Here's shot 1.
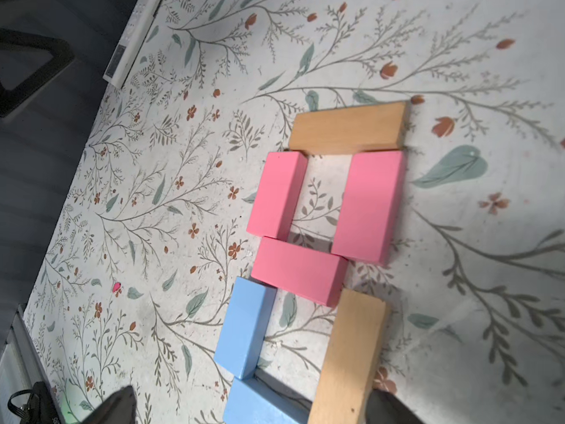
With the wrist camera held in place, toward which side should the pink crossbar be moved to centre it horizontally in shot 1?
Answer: left
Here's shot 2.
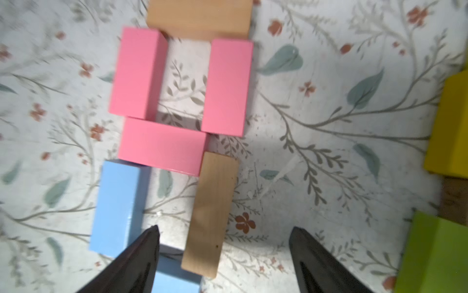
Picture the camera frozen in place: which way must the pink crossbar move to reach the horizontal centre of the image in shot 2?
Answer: right
